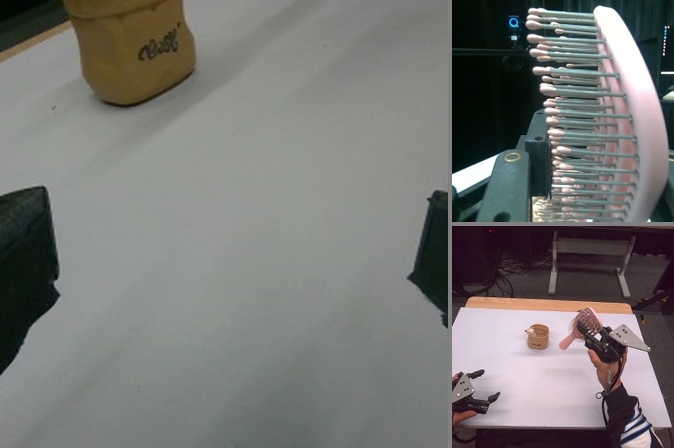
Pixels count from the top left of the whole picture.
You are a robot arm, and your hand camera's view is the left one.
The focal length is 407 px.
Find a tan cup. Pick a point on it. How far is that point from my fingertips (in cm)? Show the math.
Where the fingertips would meet: pixel (243, 231), depth ≈ 11.2 cm
Tan cup: pixel (133, 47), depth ≈ 26.0 cm
Forward = object depth - fingertip depth = 26.0 - 11.2 = 14.8 cm
Right of the fingertips ≈ -5.7 cm
Down from the fingertips ≈ -11.5 cm
Straight-line distance = √(forward² + right² + down²) = √(14.8² + (-5.7)² + (-11.5)²) = 19.6 cm
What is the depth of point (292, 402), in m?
0.127
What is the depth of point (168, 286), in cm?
16.9
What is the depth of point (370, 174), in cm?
19.7
